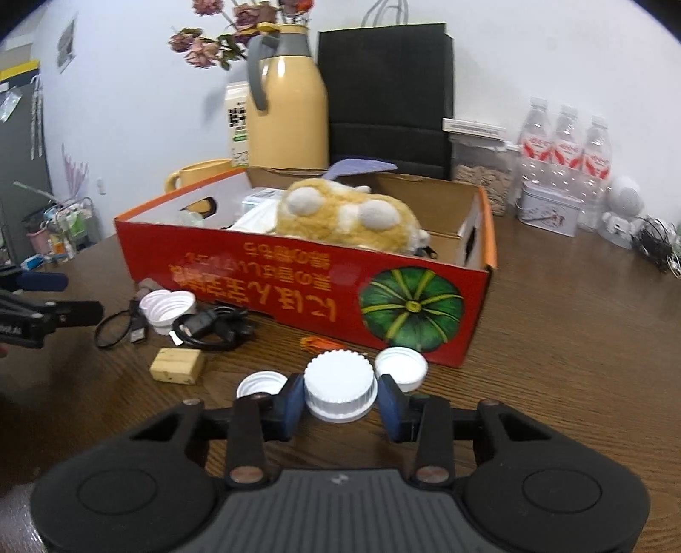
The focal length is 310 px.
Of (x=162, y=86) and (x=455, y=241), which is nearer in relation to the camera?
(x=455, y=241)

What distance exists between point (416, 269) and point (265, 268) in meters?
0.095

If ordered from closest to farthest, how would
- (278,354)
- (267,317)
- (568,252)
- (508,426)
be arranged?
(508,426) → (278,354) → (267,317) → (568,252)

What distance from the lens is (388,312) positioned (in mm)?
181

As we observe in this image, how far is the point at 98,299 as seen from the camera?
260mm

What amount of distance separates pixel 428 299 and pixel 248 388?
0.109m

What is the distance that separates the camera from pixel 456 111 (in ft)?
1.656

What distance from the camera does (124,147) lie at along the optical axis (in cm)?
97.0

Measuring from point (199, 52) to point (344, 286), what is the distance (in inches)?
23.41

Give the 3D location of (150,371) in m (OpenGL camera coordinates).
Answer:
(-0.120, -0.040, -0.172)

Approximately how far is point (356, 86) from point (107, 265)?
0.498 metres

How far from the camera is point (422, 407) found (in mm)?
95

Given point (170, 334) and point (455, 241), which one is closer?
point (170, 334)

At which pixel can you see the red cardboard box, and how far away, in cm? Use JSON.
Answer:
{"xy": [298, 281], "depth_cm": 19.3}

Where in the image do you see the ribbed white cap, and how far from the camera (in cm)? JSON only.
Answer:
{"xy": [341, 389], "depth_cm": 13.3}

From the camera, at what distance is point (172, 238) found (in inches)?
8.58

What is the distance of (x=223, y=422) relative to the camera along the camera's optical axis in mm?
86

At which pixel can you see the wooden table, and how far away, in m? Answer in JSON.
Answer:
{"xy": [575, 340], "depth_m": 0.205}

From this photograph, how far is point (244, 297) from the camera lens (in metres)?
0.223

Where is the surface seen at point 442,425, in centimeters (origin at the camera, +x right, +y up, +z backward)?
(2.7, -3.1, -7.7)
